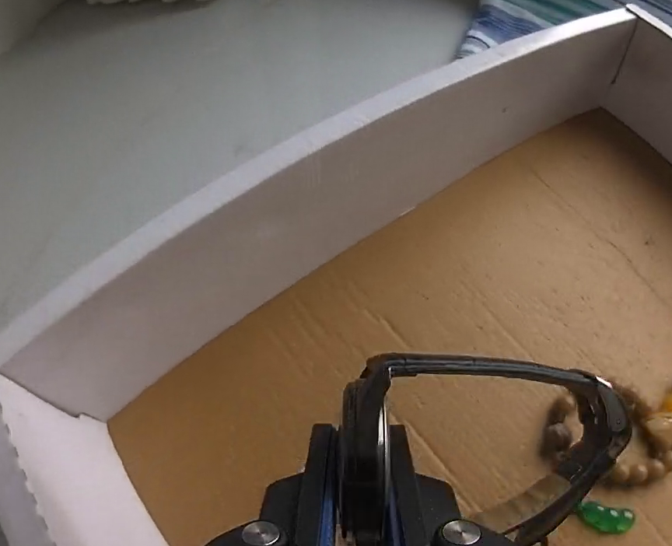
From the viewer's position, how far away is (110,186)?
1.119 ft

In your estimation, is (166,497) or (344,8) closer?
(166,497)

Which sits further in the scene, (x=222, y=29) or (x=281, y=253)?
(x=222, y=29)

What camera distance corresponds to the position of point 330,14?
45.3 centimetres

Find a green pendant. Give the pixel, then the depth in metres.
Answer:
(606, 516), 0.190 metres

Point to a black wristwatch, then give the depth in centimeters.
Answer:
(484, 425), 22.5 centimeters

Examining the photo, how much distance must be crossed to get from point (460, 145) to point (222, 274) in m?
0.16

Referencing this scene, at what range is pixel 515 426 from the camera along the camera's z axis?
22.3 centimetres

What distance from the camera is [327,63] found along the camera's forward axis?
15.85 inches

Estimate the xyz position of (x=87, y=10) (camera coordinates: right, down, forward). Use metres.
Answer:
(-0.347, -0.375, 0.535)

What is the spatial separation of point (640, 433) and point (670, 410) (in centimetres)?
2.4

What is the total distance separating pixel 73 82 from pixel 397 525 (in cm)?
52.9

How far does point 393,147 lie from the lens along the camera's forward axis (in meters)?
0.23

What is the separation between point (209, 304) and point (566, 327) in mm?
196

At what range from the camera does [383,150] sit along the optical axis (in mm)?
231

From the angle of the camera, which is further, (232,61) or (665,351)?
(232,61)

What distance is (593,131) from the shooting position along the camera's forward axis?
0.34 m

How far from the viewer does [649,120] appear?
0.32 m

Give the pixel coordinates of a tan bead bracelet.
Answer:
(641, 471)

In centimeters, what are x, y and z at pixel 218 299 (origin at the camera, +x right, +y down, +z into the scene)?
(-5.8, 1.2, 23.3)
